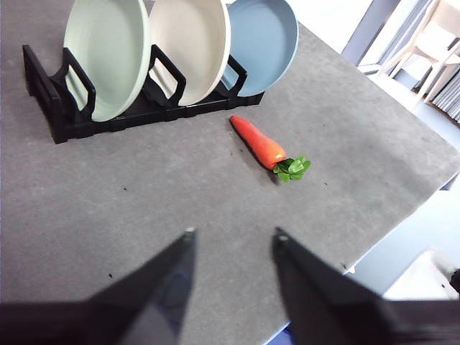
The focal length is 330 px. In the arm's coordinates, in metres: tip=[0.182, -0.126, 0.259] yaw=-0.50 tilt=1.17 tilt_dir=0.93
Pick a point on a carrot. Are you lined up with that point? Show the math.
Carrot: pixel (269, 151)
Where the gripper would land if lowered vertically: below the image
Offset right in the image ≈ 0.132 m
Offset up in the image ≈ 0.340 m
Image right, in the arm's axes = (cos(yaw), sin(yaw)) = (cos(-0.50), sin(-0.50)) = (0.878, -0.479)
Image up, in the arm's axes = (-sin(yaw), cos(yaw)) = (0.479, 0.878)
Move = offset right × image right + offset up × image up = 0.132 × (0.878, -0.479) + 0.340 × (0.479, 0.878) = (0.279, 0.235) m
New position = tip + move = (0.182, -0.126) + (0.279, 0.235) = (0.461, 0.109) m
Distance to move = √(0.279² + 0.235²) = 0.365 m
Lined up (within 0.02 m)? 0.365 ≥ 0.02, so no
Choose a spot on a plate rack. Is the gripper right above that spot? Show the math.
Plate rack: pixel (69, 122)
Where the gripper would land if lowered vertically: below the image
Offset right in the image ≈ -0.169 m
Offset up in the image ≈ 0.299 m
Image right, in the arm's axes = (cos(yaw), sin(yaw)) = (cos(-0.50), sin(-0.50)) = (0.878, -0.479)
Image up, in the arm's axes = (-sin(yaw), cos(yaw)) = (0.479, 0.878)
Move = offset right × image right + offset up × image up = -0.169 × (0.878, -0.479) + 0.299 × (0.479, 0.878) = (-0.005, 0.343) m
New position = tip + move = (0.182, -0.126) + (-0.005, 0.343) = (0.177, 0.217) m
Distance to move = √((-0.005)² + 0.343²) = 0.343 m
Lined up (within 0.02 m)? 0.343 ≥ 0.02, so no
